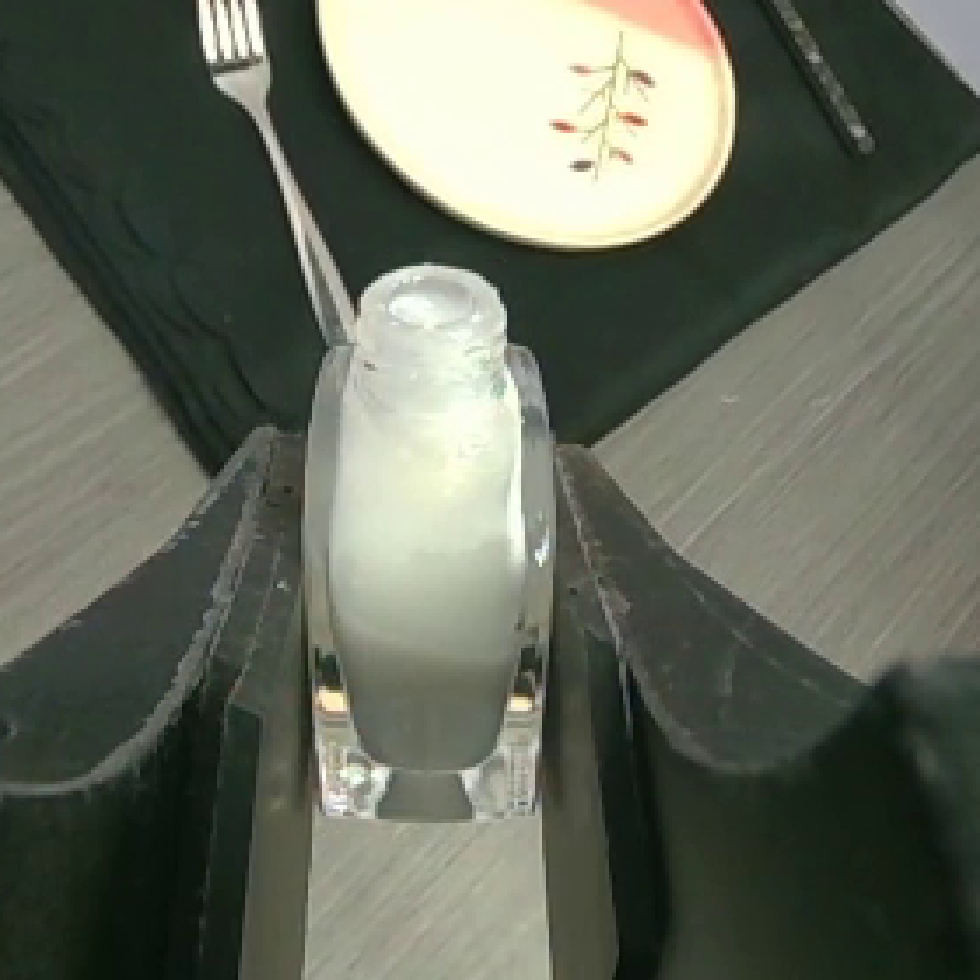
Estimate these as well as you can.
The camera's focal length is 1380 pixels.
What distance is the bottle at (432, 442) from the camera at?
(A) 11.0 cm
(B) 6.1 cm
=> A
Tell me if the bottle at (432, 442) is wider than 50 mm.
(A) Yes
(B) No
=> B
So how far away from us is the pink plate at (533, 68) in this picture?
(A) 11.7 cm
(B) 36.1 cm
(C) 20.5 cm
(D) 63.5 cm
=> D
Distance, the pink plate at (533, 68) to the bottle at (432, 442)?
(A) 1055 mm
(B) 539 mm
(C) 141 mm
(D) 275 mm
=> B
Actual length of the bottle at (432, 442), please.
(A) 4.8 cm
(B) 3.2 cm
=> A
